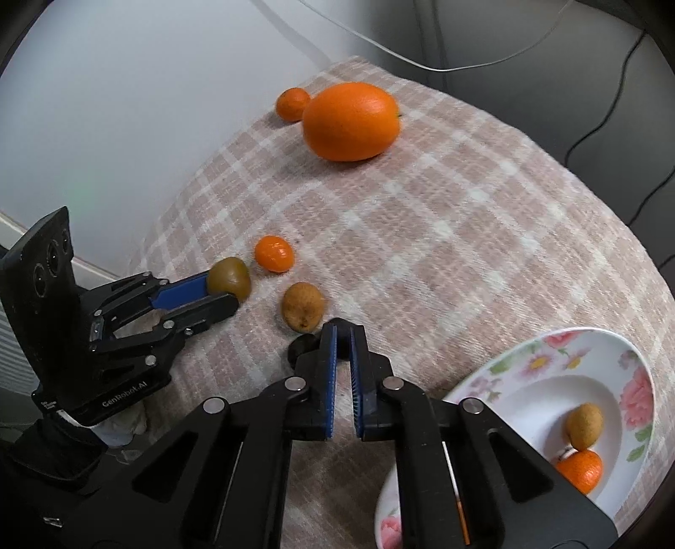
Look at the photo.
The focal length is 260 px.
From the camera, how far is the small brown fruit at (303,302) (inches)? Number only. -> 5.7
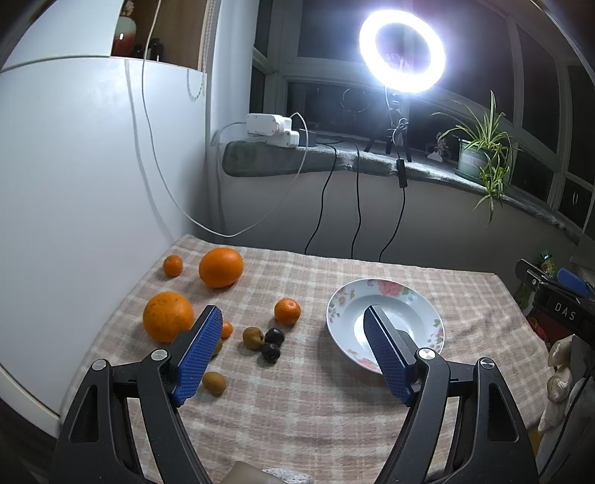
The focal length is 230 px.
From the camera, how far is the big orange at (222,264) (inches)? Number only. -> 13.6
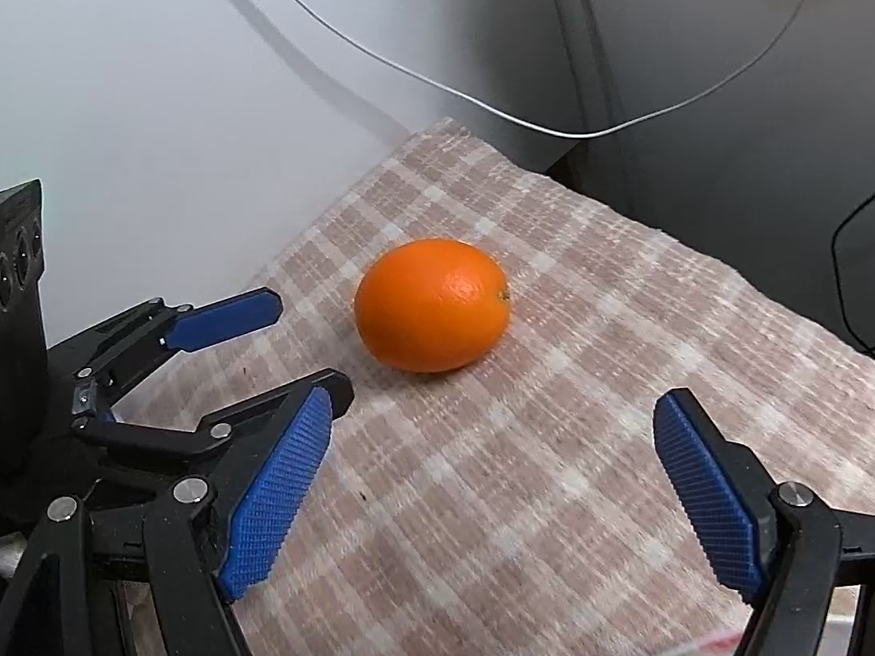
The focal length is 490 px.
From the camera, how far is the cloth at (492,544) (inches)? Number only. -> 7.2
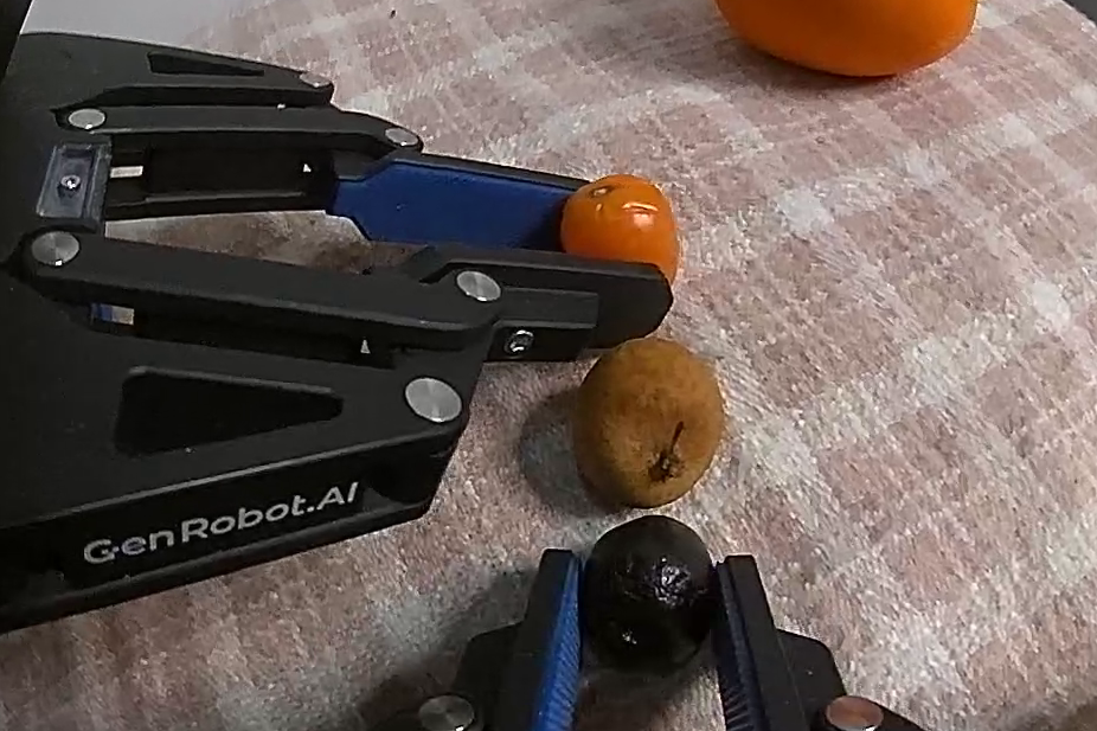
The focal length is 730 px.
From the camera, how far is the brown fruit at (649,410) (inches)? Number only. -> 4.8
